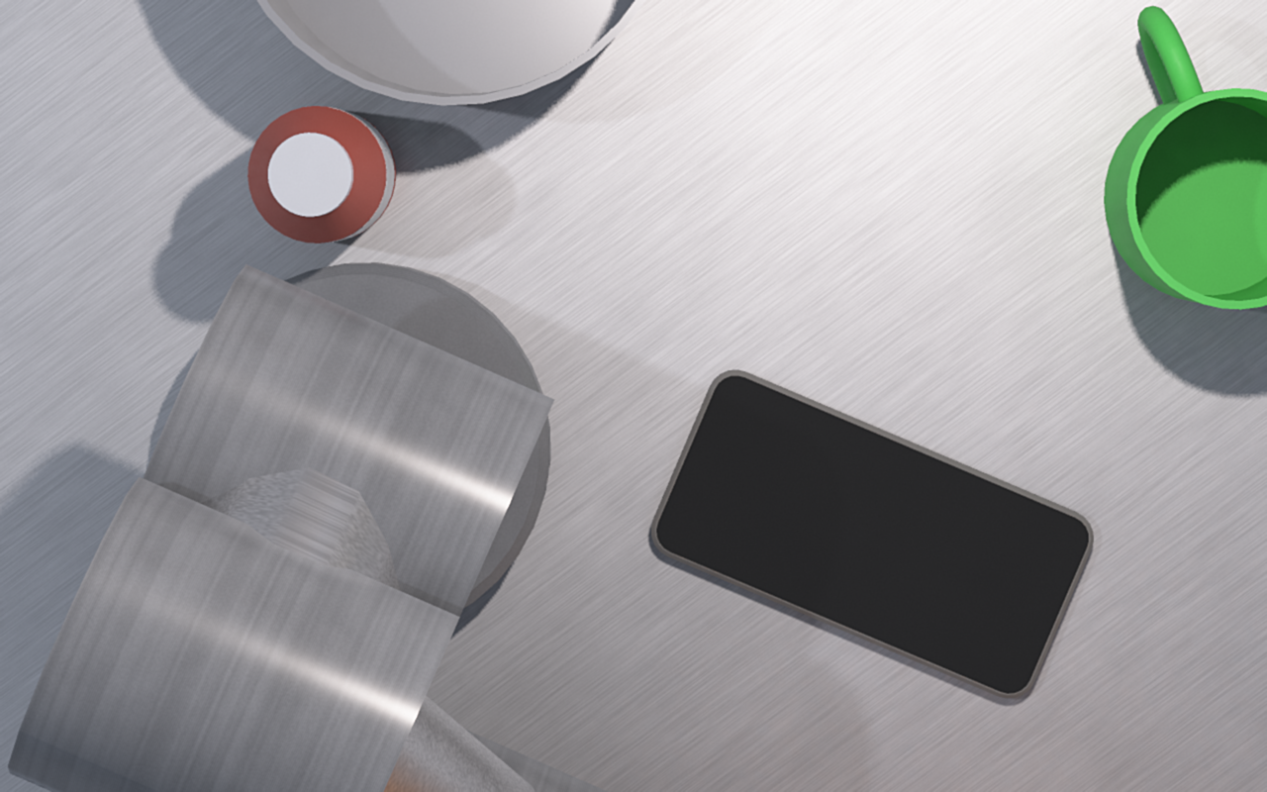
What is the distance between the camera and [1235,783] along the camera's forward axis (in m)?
1.94

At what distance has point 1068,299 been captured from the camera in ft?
6.35

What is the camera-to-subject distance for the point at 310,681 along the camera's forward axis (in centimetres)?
163.9

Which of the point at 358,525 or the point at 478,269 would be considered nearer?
the point at 358,525

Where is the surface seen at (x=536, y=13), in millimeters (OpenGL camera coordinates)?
(-37, 146, -1926)

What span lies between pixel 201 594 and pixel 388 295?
0.28m

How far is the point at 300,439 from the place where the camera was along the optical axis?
170.1 cm

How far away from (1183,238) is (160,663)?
1.608 ft

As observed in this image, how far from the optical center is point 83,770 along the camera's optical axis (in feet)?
5.42

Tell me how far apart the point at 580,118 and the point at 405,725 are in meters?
0.37

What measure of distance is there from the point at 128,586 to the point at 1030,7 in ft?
1.57

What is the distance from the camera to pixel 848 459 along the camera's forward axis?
192.9 centimetres

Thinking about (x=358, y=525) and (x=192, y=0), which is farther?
(x=192, y=0)

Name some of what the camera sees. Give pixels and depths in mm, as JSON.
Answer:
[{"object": "mug", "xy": [1192, 182], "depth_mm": 1928}]

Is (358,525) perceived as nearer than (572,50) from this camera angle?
Yes

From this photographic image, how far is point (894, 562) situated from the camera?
6.334 ft

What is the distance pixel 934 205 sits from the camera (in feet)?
6.34

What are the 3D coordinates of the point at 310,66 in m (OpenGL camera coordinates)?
(-0.124, 0.126, -1.931)
